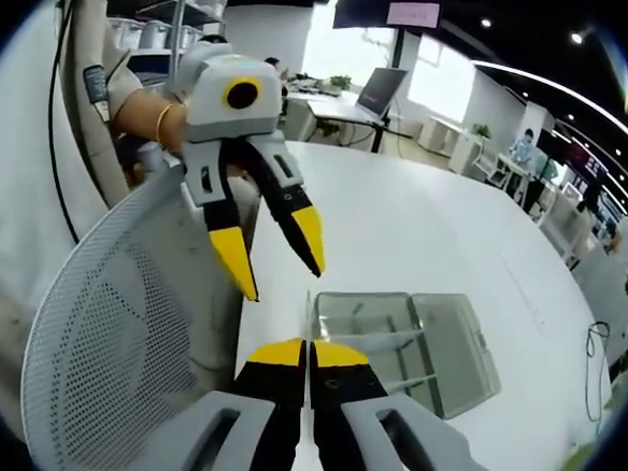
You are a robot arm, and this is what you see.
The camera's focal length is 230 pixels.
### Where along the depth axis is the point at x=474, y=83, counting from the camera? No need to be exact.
about 327 centimeters

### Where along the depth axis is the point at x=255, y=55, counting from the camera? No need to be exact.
about 333 centimeters

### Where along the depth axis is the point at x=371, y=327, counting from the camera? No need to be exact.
about 26 centimeters

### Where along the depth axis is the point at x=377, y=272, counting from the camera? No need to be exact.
about 33 centimeters

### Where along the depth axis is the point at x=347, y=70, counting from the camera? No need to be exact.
about 354 centimeters

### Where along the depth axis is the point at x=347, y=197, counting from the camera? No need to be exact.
about 49 centimeters

